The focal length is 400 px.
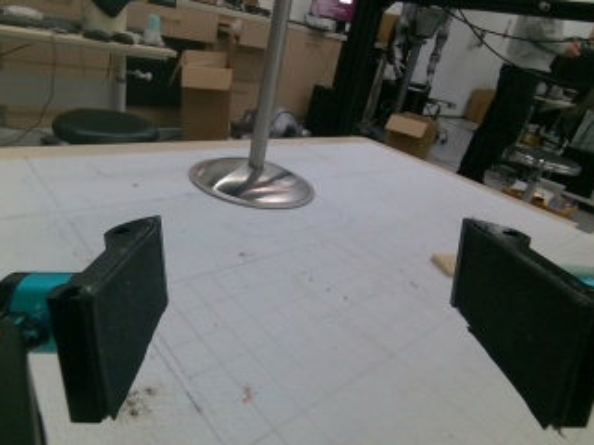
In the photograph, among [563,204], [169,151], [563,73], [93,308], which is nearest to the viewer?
[93,308]

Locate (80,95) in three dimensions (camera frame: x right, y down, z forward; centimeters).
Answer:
(-102.1, -60.1, 183.0)

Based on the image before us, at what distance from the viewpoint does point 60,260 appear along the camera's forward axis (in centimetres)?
27.1

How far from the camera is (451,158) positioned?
3.714m

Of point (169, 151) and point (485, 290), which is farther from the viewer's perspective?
point (169, 151)

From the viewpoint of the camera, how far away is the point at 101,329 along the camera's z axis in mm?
64

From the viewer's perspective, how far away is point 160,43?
5.415 feet

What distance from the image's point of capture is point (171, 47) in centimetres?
269.4

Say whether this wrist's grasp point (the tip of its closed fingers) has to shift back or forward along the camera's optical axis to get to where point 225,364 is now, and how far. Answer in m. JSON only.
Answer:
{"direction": "forward", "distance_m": 0.110}

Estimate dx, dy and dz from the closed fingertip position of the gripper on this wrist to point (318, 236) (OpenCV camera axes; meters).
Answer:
(0.018, 0.006, 0.275)

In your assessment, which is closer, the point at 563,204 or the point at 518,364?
the point at 518,364

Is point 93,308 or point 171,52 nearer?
point 93,308

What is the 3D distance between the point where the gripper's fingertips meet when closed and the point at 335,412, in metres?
0.136

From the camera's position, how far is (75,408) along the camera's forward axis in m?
0.065

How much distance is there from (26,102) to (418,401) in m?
2.041

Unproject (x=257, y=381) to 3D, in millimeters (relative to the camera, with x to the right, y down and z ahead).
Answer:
(-22, 87, 219)

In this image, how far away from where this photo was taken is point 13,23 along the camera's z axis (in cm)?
136.1

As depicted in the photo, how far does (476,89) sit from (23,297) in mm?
6018

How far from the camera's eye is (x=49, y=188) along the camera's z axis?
361 millimetres

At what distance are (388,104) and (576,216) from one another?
1.764m

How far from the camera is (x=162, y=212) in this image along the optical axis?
14.45 inches

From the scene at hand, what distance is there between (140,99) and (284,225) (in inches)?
99.98

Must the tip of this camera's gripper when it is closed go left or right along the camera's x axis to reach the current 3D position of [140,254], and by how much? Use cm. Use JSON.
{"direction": "left", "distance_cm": 3.4}

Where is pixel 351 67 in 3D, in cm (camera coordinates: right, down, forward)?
(20.6, -59.1, 154.9)

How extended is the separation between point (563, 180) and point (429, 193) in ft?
10.378

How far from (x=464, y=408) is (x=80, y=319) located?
236 mm

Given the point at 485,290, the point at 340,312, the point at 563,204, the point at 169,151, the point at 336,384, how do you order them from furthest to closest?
the point at 563,204, the point at 169,151, the point at 340,312, the point at 336,384, the point at 485,290
